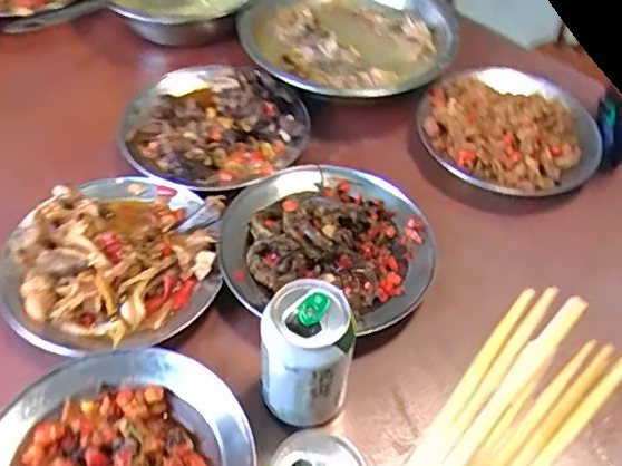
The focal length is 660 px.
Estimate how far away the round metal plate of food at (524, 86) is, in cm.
69.7
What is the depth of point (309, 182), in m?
0.573
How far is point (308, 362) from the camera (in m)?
0.440
